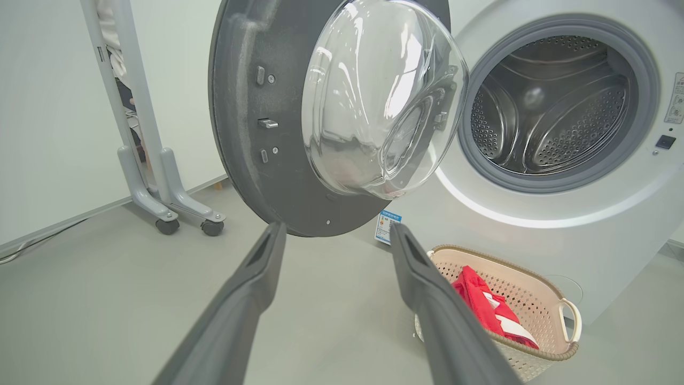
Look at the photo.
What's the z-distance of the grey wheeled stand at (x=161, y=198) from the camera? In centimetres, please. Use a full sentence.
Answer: Relative to the camera, the grey wheeled stand at (x=161, y=198) sits at a depth of 84.5 centimetres.
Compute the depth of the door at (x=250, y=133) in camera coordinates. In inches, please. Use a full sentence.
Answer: The estimated depth of the door at (x=250, y=133) from the camera is 10.3 inches.
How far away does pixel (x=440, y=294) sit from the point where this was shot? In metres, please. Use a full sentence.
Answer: Pixel (x=440, y=294) appears at a camera distance of 0.068 metres.
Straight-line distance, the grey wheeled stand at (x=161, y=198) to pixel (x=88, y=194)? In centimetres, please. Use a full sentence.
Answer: Measured in 3D, the distance from the grey wheeled stand at (x=161, y=198) to pixel (x=88, y=194) is 18.3 centimetres.
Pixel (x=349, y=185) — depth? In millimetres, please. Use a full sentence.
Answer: Seen from the camera, pixel (x=349, y=185) lies at a depth of 360 millimetres.
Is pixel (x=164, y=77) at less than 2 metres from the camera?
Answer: Yes
